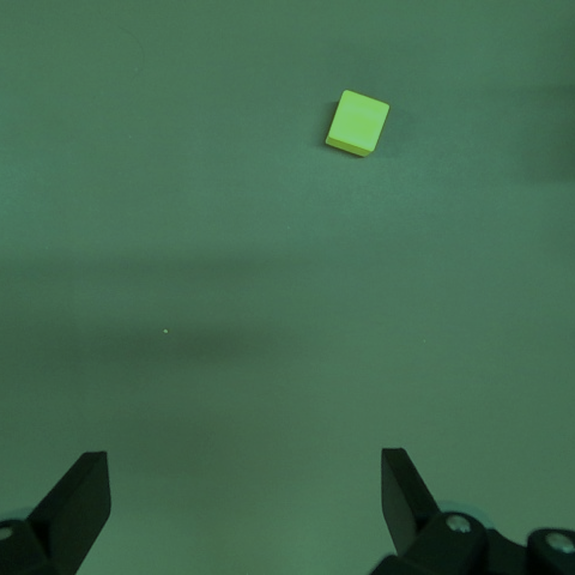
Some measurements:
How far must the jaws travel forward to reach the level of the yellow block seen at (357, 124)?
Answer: 33.7 cm
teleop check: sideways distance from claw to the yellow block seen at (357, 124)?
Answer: right: 9.8 cm
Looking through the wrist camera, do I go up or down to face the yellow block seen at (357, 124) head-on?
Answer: up
